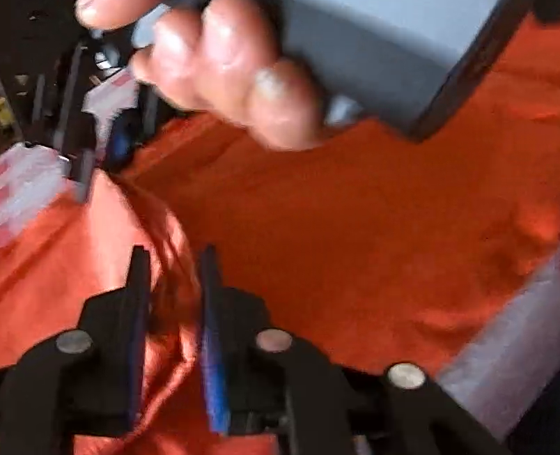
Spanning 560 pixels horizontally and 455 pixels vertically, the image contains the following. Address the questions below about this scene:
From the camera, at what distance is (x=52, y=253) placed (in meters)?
0.21

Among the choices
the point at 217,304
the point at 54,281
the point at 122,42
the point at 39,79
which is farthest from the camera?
the point at 54,281

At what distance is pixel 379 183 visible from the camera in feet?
0.57

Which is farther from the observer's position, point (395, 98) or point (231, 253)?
point (231, 253)

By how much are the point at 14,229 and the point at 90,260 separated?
0.479 ft

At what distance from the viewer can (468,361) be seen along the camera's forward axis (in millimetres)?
109

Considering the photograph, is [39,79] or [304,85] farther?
[39,79]

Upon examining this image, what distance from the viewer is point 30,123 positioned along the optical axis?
16.7cm

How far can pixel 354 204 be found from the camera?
0.557 feet

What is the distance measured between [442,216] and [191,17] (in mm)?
107

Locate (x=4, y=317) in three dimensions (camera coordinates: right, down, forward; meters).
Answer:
(-0.140, 0.053, 0.190)

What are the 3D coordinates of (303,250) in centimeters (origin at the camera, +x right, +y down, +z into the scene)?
(0.9, 0.9, 16.2)

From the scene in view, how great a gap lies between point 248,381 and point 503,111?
15.5 cm

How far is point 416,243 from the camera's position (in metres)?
0.14

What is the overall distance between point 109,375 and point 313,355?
0.04m

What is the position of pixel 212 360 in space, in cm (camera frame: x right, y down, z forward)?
(-1.2, 2.7, 8.2)

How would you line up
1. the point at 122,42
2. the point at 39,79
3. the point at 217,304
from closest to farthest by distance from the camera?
1. the point at 217,304
2. the point at 122,42
3. the point at 39,79

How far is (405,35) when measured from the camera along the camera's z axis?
6.3 centimetres

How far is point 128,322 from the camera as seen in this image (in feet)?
0.29

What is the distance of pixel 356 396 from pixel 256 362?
21 mm

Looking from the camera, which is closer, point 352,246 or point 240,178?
point 352,246

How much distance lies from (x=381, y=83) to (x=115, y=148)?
0.18 metres

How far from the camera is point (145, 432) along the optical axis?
12.3 cm
